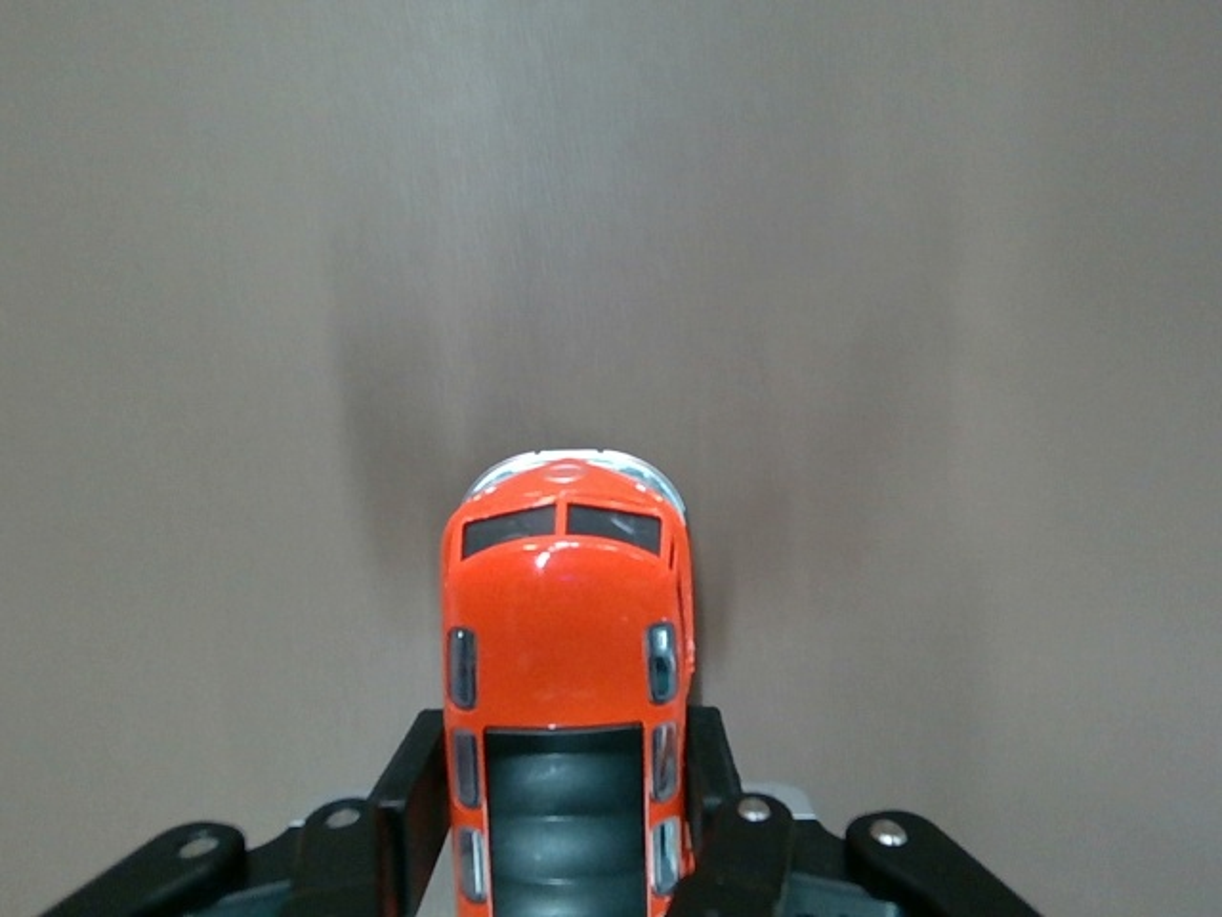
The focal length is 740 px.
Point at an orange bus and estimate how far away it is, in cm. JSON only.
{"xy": [566, 558], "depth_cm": 12.4}
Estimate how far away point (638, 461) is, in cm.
16.7
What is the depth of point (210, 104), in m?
0.162
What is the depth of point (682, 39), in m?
0.162
